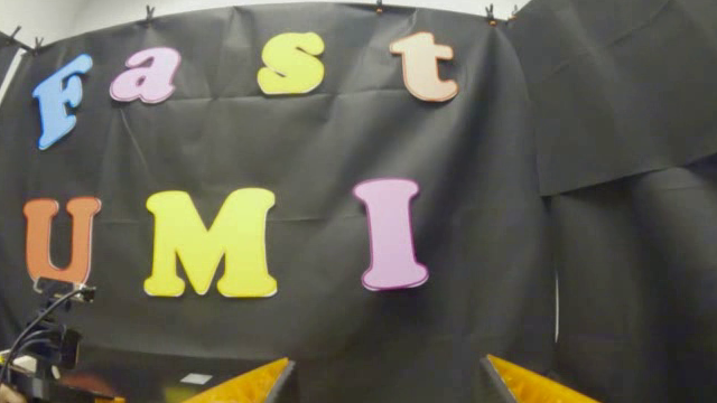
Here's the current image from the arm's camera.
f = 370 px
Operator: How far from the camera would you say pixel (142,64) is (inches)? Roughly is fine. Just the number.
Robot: 36
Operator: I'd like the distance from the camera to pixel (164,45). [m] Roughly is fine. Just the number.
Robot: 0.95
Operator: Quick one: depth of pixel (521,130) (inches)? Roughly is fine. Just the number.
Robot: 38
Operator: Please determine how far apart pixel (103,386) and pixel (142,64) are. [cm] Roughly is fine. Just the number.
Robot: 109
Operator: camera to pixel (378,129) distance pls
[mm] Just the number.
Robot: 947
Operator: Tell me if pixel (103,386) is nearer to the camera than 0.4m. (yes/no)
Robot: no
